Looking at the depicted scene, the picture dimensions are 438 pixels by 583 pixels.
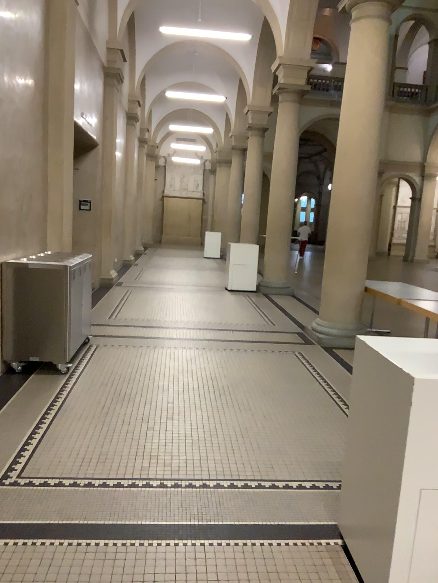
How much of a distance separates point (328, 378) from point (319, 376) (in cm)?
10

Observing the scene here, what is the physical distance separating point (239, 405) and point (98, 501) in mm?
1626

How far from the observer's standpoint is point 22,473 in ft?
9.04

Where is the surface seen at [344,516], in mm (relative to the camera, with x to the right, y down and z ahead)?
(582, 1064, 2291)

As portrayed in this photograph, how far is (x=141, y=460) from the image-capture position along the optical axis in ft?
9.75

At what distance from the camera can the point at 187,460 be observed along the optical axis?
301 cm

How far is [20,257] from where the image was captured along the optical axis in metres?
4.68

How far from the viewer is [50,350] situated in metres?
4.41

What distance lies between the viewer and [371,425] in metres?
2.01

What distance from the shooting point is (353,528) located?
7.09 ft

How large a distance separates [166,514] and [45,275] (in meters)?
2.54

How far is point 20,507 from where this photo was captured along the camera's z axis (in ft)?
8.00

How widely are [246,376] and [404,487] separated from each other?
9.68 feet

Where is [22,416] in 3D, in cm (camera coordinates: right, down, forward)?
(-140, 91, 349)

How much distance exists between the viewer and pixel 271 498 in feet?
8.63

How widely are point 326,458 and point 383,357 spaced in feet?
4.82

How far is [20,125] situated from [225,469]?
354cm

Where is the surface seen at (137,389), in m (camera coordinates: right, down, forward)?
(-0.70, 0.84, 4.15)
